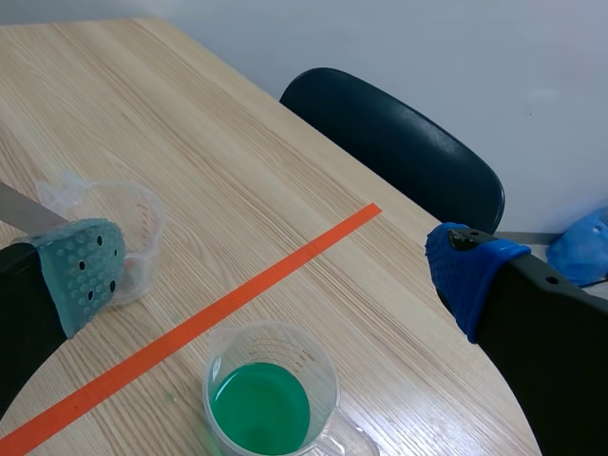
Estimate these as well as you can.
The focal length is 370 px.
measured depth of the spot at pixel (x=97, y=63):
24.3 in.
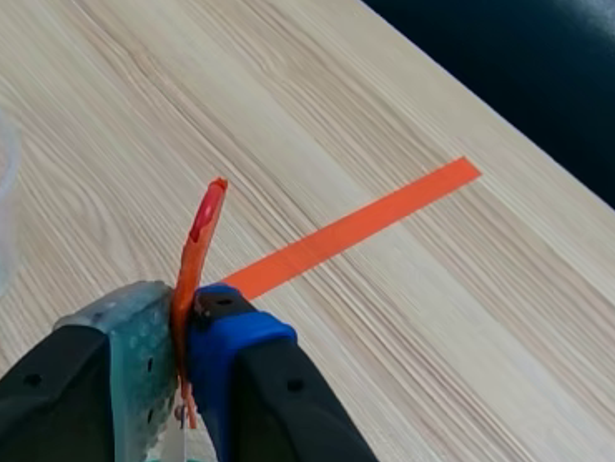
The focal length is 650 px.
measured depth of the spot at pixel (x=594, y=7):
20.3 in.
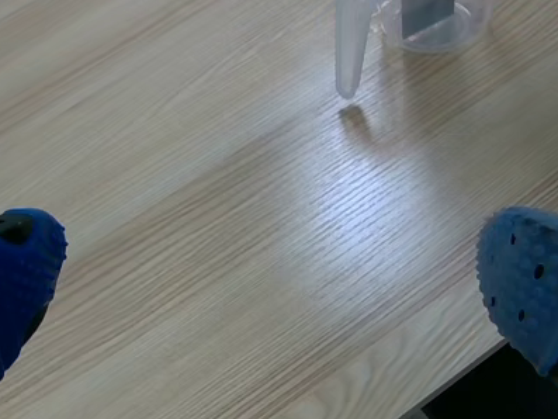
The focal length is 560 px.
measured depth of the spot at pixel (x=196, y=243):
14.0 in.
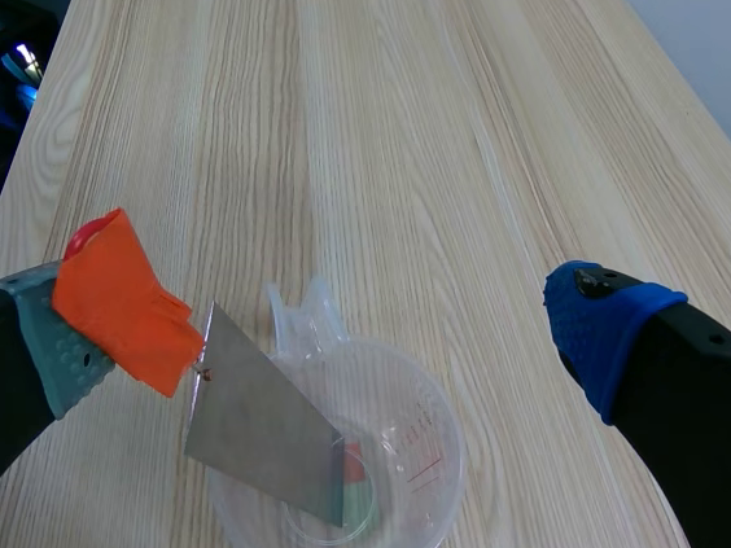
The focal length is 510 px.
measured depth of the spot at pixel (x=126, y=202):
13.5 in.
